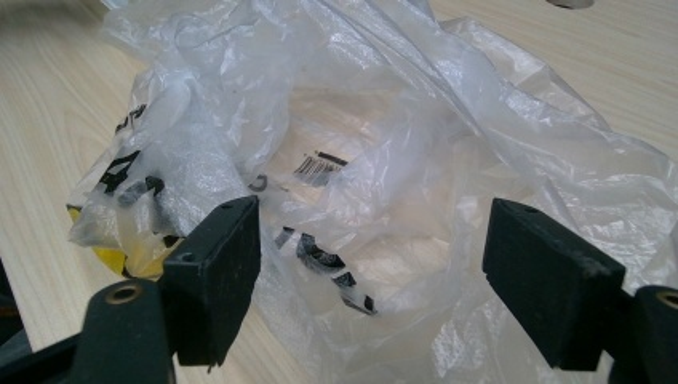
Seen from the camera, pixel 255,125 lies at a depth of 0.19 m.
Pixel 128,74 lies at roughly 0.31 m from the camera.
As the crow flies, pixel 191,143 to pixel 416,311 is 0.13 m.
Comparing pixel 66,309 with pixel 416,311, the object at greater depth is pixel 66,309.
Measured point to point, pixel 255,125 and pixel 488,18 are 0.28 m apart.
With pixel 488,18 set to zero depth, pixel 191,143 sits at -0.18 m.
